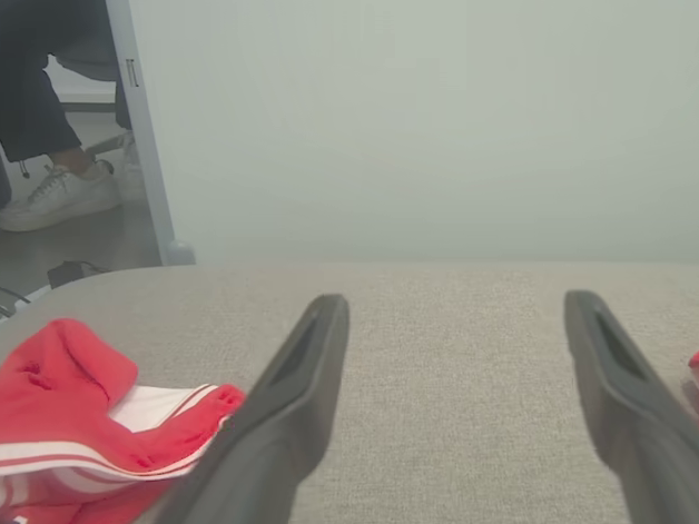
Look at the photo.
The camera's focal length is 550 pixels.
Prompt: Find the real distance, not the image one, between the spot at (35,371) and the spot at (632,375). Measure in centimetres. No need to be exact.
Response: Around 36 cm.

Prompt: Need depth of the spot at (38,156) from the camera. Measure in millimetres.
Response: Around 1642 mm.

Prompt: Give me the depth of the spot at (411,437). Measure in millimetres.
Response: Around 313 mm.

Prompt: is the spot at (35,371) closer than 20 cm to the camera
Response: Nope.

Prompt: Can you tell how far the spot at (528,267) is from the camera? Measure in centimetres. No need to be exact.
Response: Around 51 cm.

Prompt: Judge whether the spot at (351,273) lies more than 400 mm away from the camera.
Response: Yep.

